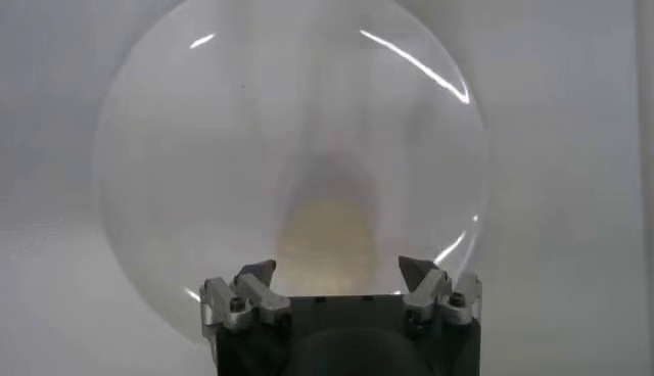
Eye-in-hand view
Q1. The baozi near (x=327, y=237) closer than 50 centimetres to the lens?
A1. Yes.

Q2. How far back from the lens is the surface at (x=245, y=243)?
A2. 28.6 centimetres.

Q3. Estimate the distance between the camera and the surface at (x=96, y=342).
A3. 27.4 centimetres.

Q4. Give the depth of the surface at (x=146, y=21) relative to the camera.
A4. 28.9 centimetres.

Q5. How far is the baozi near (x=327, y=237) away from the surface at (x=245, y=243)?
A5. 7.0 centimetres.

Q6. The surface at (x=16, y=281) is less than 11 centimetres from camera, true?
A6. No.

